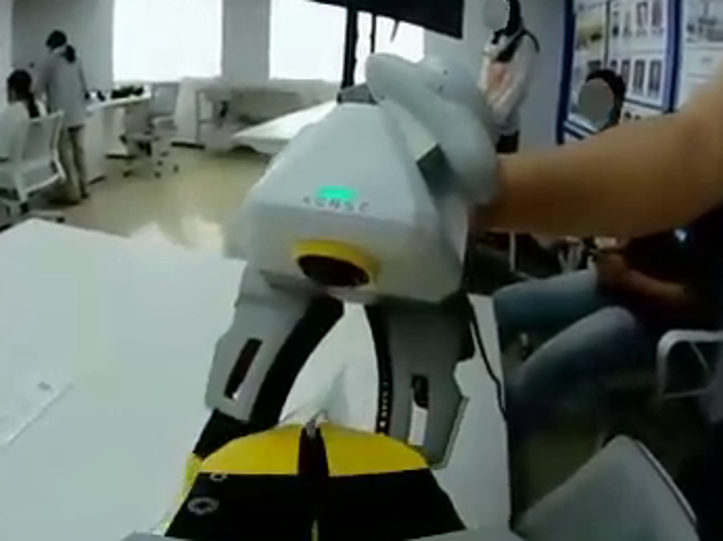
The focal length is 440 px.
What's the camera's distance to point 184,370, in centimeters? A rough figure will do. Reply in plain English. The estimated depth of point 184,370 from the camera is 58 cm.
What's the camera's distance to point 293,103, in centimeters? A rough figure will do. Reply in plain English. The estimated depth of point 293,103 from the camera is 461 cm.
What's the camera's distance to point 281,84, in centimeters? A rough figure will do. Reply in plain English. The estimated depth of point 281,84 from the camera is 456 cm.
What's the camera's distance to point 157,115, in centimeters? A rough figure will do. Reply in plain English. The estimated depth of point 157,115 from the camera is 405 cm.
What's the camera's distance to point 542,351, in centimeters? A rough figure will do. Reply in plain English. The estimated depth of point 542,351 from the camera is 121 cm.
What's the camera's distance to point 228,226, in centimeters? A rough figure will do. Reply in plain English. The estimated depth of point 228,226 from the camera is 300 cm.
